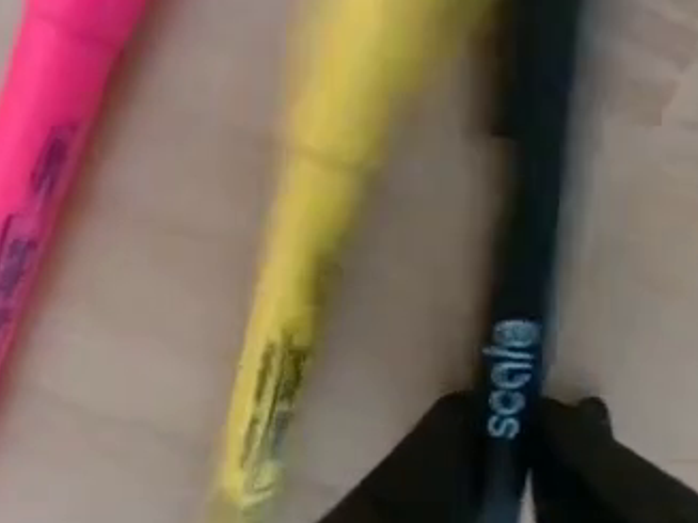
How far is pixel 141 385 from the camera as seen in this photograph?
0.100m

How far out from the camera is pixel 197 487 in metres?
0.105

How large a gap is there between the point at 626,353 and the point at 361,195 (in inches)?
1.62

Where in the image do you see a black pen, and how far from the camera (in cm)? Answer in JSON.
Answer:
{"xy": [534, 178], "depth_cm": 8.3}

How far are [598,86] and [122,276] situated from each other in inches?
2.55

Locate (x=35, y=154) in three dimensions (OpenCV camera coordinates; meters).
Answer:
(-0.035, -0.012, 0.082)

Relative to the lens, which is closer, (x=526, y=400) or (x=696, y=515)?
(x=696, y=515)

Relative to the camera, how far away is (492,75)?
0.082 meters

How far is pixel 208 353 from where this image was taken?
9.7 cm

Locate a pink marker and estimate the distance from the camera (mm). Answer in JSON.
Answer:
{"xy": [20, 223], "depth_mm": 84}

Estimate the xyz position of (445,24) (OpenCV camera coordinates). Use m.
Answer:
(0.011, -0.027, 0.081)

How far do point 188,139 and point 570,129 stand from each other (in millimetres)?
46

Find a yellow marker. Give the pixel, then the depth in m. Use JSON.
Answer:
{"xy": [319, 201], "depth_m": 0.086}

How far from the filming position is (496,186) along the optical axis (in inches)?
3.39

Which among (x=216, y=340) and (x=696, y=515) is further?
(x=216, y=340)

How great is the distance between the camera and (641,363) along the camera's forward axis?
9.0 centimetres

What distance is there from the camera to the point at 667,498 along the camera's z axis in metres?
0.065

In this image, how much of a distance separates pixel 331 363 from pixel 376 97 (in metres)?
0.035

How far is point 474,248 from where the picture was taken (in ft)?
0.294
